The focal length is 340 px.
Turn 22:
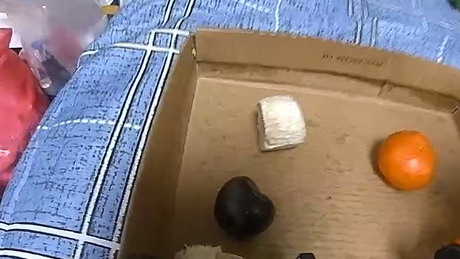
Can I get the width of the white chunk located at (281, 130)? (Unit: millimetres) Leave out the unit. 24
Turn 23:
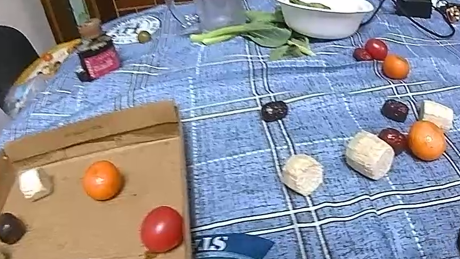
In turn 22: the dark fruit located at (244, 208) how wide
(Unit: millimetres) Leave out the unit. 27
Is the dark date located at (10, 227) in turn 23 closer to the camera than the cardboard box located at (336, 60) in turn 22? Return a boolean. False
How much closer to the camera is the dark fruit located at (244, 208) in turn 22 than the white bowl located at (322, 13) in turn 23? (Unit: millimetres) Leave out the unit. 258
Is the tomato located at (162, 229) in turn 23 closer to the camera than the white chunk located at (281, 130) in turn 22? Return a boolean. False
